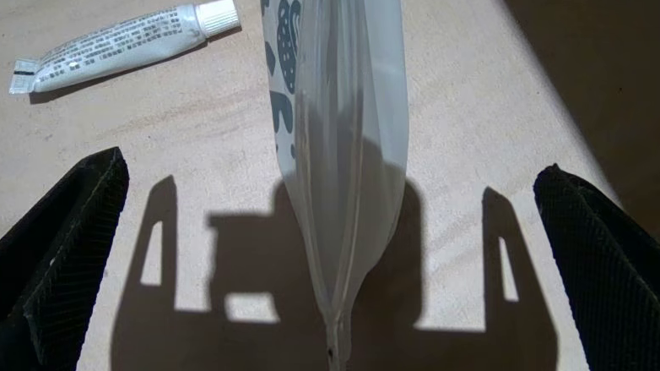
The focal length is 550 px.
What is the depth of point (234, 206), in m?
0.173
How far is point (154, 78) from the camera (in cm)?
17.8
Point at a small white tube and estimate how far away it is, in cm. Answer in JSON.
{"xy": [163, 34], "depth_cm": 17.0}
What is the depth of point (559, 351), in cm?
16.5
